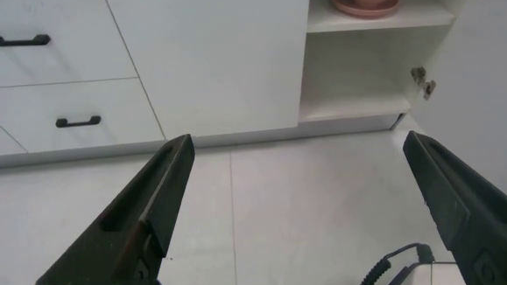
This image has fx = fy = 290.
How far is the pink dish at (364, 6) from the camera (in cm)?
69.5
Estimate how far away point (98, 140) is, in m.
0.785
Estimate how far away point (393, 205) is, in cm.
82.6
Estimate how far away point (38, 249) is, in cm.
72.4
